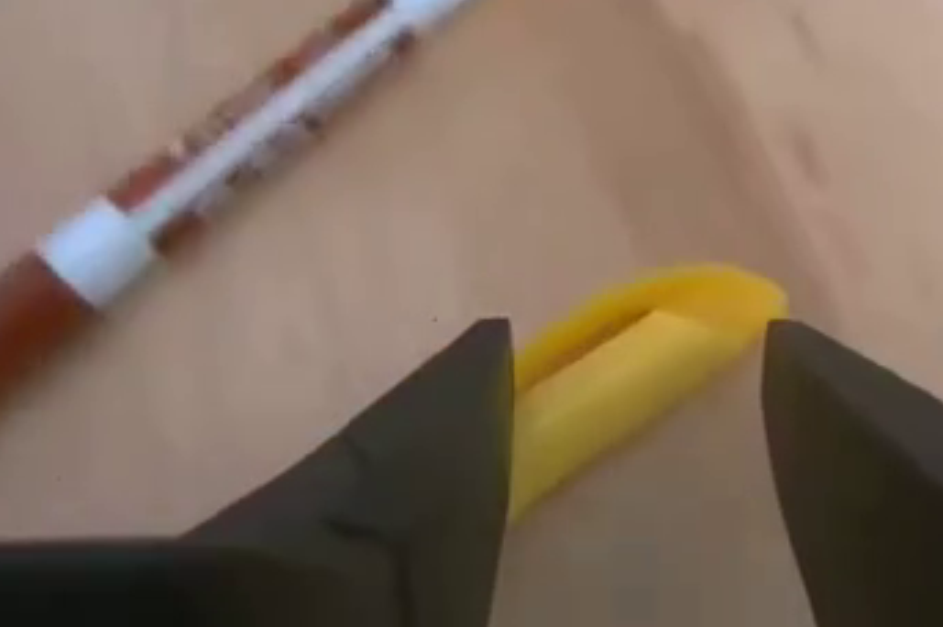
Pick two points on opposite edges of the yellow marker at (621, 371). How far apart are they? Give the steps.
Real span ~ 1.6 cm
Endpoints: (579, 312), (653, 415)
Span in the image = sqrt((653 - 579)**2 + (415 - 312)**2) = 127 px
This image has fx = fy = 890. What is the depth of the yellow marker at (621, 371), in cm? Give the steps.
Depth = focal length * real span / span in the image = 890 * 1.6 / 127 = 11.2 cm
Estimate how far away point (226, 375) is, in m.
0.118
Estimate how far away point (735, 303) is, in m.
0.117
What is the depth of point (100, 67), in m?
0.137
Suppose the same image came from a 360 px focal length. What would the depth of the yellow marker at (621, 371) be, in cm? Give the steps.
Depth = focal length * real span / span in the image = 360 * 1.6 / 127 = 4.5 cm
